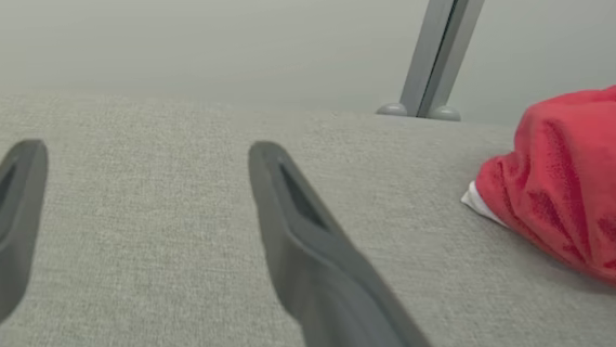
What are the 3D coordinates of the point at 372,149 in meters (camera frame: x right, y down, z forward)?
(0.042, -0.017, 0.385)

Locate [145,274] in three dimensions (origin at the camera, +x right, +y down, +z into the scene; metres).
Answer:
(-0.075, 0.048, 0.244)

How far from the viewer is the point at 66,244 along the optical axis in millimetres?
247

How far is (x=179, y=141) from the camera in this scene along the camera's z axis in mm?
347

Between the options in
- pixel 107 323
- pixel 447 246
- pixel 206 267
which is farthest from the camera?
pixel 447 246

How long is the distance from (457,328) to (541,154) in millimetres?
105

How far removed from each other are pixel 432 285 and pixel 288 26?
1.577 ft

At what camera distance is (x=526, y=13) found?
0.72m

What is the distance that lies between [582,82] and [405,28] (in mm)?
248

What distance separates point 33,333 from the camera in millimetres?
205

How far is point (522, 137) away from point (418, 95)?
0.45m

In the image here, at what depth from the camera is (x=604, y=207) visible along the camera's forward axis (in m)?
0.28

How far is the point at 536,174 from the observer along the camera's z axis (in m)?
0.30

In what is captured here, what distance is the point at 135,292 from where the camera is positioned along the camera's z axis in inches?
9.23

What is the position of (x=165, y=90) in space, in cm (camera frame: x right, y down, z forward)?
(-19.4, -11.4, 71.2)

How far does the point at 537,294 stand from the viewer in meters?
0.29

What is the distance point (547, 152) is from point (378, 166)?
0.313 ft

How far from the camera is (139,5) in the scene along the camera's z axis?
643 millimetres

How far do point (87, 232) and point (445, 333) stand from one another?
6.74 inches

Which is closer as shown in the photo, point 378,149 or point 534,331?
point 534,331

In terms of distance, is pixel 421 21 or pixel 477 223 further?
pixel 421 21

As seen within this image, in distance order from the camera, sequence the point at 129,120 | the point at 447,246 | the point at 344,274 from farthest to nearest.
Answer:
the point at 129,120, the point at 447,246, the point at 344,274

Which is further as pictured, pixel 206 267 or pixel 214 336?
pixel 206 267
